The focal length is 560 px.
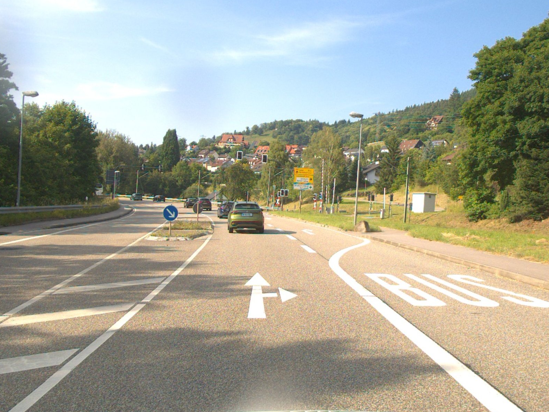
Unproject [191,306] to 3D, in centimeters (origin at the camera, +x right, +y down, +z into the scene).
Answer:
(-126, 145, 853)

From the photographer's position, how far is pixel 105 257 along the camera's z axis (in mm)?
15695

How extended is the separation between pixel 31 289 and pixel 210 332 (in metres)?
4.77

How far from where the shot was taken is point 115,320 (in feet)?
24.7

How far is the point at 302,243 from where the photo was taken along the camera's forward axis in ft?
71.7

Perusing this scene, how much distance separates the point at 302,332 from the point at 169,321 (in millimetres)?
1874

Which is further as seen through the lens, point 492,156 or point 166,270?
point 492,156

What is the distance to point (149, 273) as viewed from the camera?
40.7 feet

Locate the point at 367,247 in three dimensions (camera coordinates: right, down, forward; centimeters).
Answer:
(341, 145, 2057)

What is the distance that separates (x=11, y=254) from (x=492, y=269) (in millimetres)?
13156

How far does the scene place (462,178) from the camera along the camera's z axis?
60552 millimetres

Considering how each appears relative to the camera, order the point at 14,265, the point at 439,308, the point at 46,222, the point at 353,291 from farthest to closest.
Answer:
the point at 46,222 > the point at 14,265 > the point at 353,291 > the point at 439,308

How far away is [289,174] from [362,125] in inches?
908

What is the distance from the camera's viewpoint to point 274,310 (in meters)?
8.30

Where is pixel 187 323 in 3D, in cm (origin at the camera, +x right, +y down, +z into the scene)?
(-115, 147, 741)

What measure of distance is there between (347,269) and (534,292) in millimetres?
4555

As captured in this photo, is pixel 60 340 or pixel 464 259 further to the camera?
pixel 464 259

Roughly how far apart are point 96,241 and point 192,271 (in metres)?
10.0

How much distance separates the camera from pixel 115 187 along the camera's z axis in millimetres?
76483

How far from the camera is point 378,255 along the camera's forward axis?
17.5 metres

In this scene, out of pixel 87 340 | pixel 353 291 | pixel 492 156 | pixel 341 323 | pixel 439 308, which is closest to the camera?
pixel 87 340

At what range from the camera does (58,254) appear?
1647 cm

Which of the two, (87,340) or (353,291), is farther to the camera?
(353,291)
